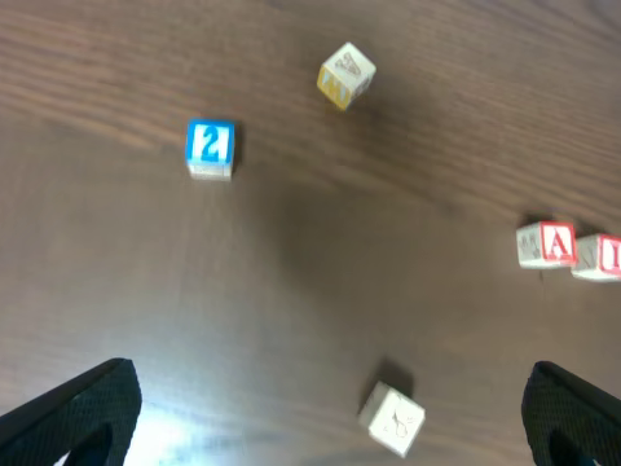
To grasp the block at pixel <392, 416>, the gripper must open about four centimetres.
